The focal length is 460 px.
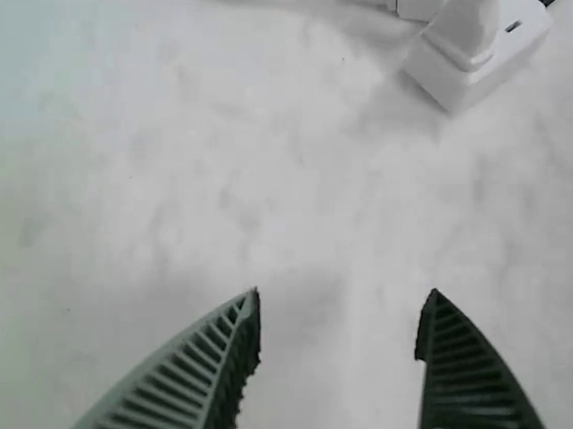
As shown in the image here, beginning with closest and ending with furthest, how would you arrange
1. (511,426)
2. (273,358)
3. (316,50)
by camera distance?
(511,426) < (273,358) < (316,50)

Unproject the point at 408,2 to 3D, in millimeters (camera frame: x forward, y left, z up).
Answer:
(187, -49, 84)

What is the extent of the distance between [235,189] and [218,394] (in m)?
0.097

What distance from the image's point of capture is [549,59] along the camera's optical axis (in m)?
0.187

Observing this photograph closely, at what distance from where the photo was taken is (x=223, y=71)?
197 millimetres

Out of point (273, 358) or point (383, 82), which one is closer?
point (273, 358)

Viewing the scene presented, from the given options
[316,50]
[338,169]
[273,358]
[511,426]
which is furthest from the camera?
[316,50]

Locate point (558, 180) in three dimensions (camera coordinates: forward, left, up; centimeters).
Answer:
(16.8, -9.7, 1.2)

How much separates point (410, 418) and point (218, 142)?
120 millimetres

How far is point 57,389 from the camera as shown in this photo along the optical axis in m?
0.155

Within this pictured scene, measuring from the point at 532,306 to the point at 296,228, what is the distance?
8.2 cm

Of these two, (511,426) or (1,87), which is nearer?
(511,426)

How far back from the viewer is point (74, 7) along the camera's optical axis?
0.217 m

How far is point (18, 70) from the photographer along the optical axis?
0.207 metres

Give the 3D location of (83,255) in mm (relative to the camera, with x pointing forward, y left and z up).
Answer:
(172, 75, -15)

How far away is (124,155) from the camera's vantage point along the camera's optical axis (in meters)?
0.186

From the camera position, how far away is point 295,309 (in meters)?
0.159

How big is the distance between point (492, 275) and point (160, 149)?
131 mm

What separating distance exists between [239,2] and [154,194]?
9.8cm

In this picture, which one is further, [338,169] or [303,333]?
[338,169]

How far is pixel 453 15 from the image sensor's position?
15.2cm

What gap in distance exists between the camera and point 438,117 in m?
0.181

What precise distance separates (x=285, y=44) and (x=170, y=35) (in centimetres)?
5.2
